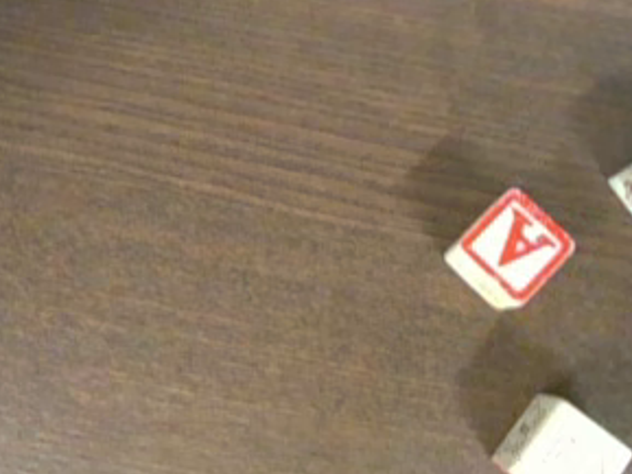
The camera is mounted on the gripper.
Operator: Would you say point (x=469, y=383) sits under 20 inches away from the camera?
(1) No
(2) Yes
Robot: 2
Operator: Compare the depth of point (x=488, y=151) and point (x=589, y=437); which is closer to the camera?
(1) point (x=488, y=151)
(2) point (x=589, y=437)
Robot: 2
Operator: Tell me how far into the scene point (x=154, y=304) sits, measured from the camera.
(1) 3 inches
(2) 11 inches
(3) 7 inches
(4) 5 inches
Robot: 2
Operator: Compute the depth of point (x=232, y=466) in camera coordinates.
(1) 5 inches
(2) 10 inches
(3) 3 inches
(4) 1 inch
Robot: 2
Operator: Depth reading at point (x=248, y=49)?
(1) 11 inches
(2) 6 inches
Robot: 1
Operator: Checking: how far is point (x=84, y=416) from point (x=154, y=304)?
(1) 2 inches
(2) 4 inches
Robot: 1
Operator: How far does point (x=84, y=416) lie from the point of view of this shot?
(1) 7 inches
(2) 10 inches
Robot: 2
